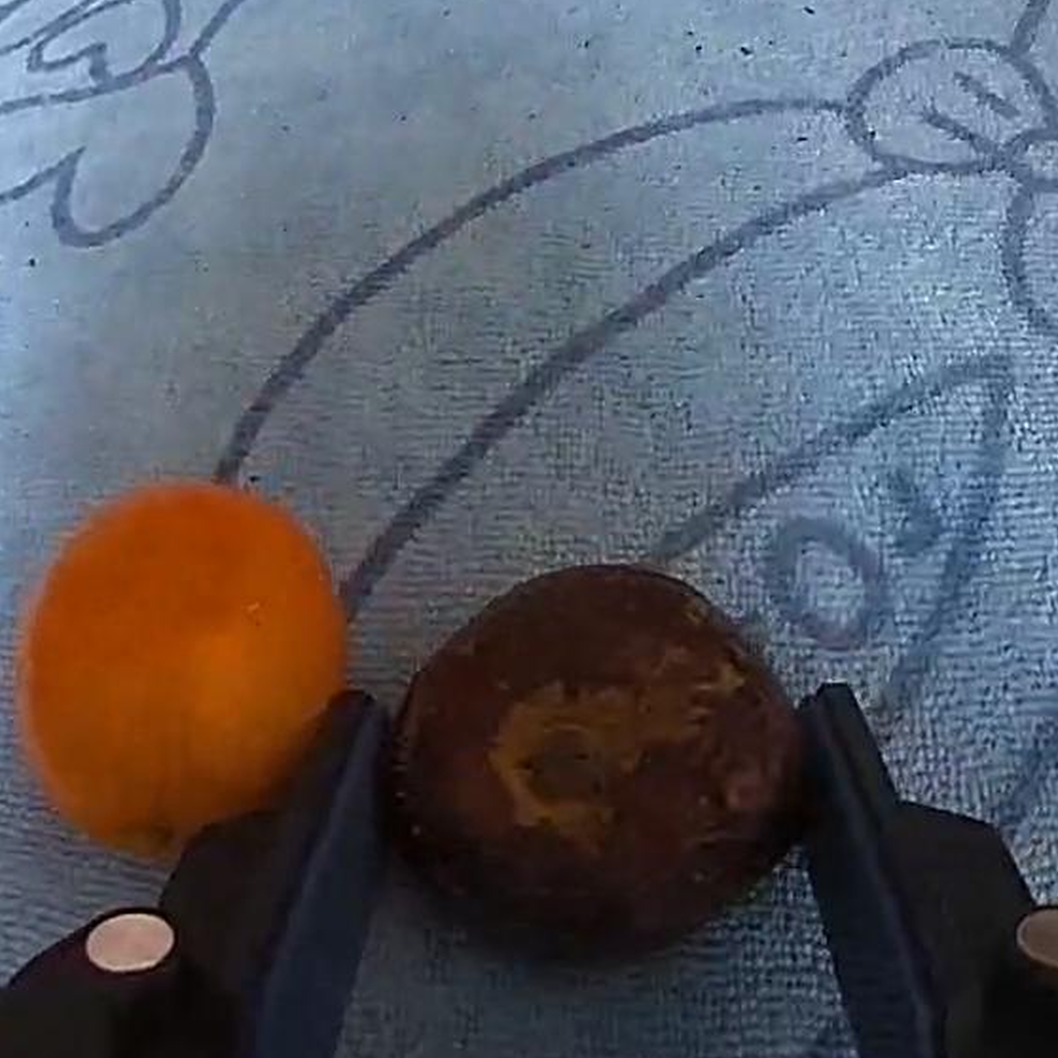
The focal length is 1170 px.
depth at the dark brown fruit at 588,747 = 10.4 cm.
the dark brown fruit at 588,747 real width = 3.8 cm.
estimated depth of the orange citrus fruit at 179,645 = 10.8 cm.
